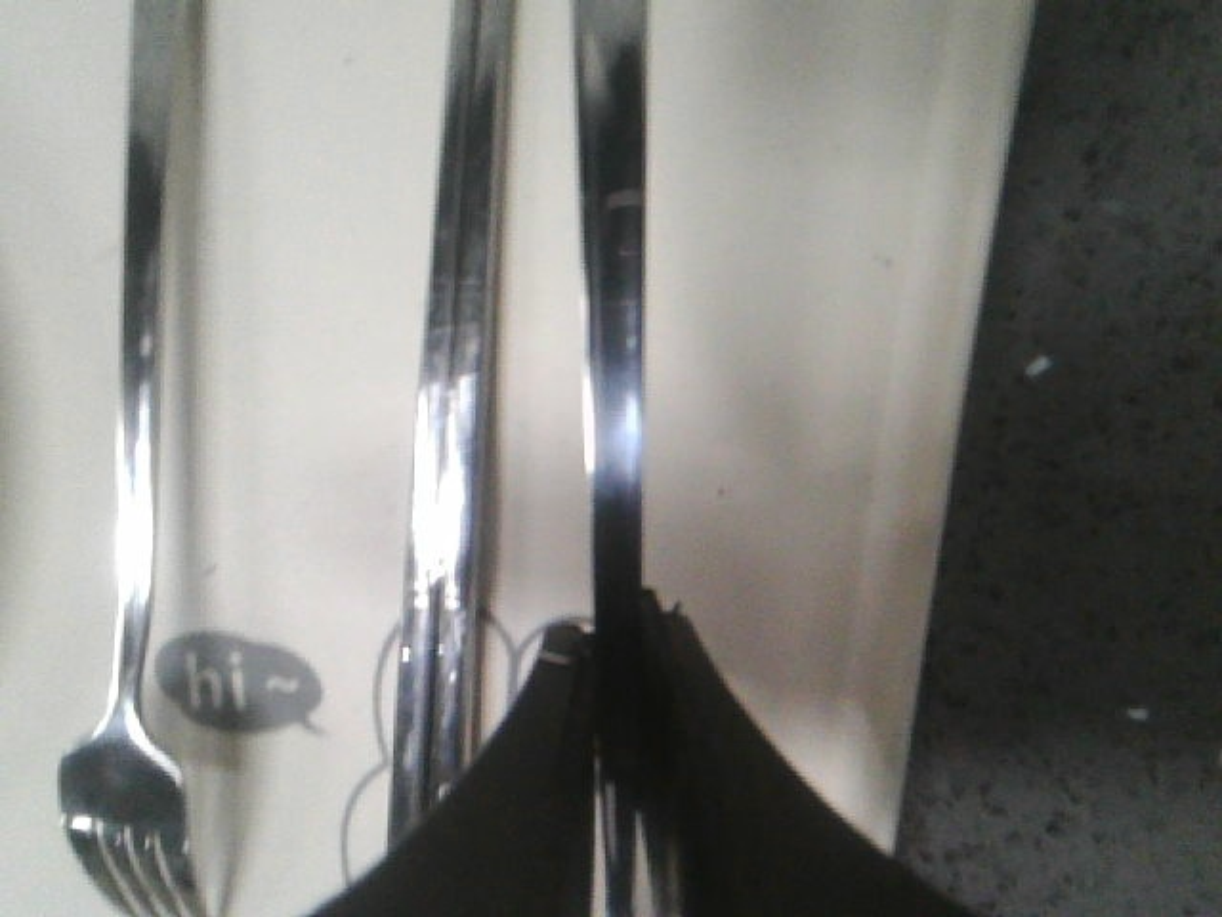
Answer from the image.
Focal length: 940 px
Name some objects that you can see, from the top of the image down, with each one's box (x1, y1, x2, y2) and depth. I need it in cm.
- silver metal fork: [59, 0, 204, 917]; 16.1 cm
- white plastic tray: [0, 0, 1031, 917]; 14.1 cm

